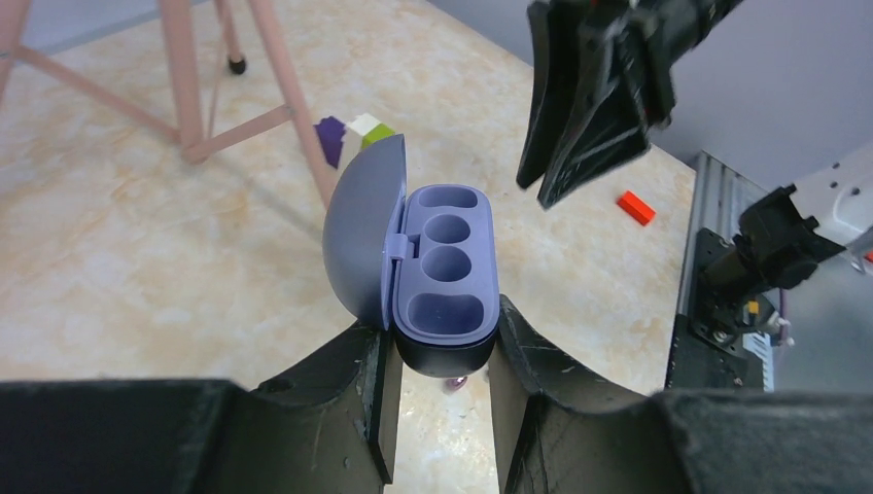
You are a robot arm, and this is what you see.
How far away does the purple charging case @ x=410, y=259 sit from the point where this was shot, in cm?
about 11.9 cm
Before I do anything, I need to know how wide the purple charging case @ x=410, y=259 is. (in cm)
about 5.0 cm
